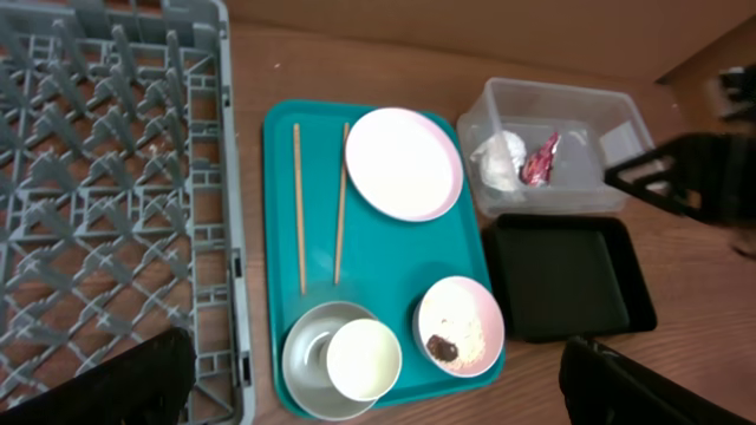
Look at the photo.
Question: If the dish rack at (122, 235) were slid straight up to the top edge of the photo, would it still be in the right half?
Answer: no

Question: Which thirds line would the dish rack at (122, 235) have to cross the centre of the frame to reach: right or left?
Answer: right

